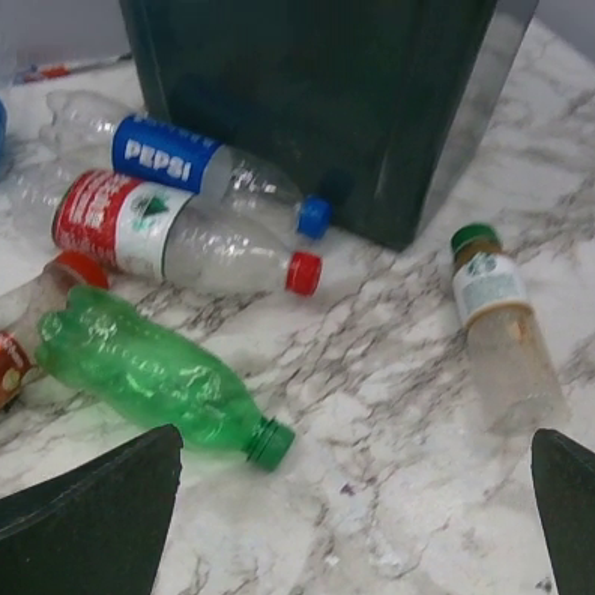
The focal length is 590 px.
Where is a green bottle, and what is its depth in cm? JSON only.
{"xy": [152, 377], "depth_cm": 33.9}
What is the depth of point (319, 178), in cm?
46.2
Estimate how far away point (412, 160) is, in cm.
41.6
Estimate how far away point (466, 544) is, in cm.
37.0
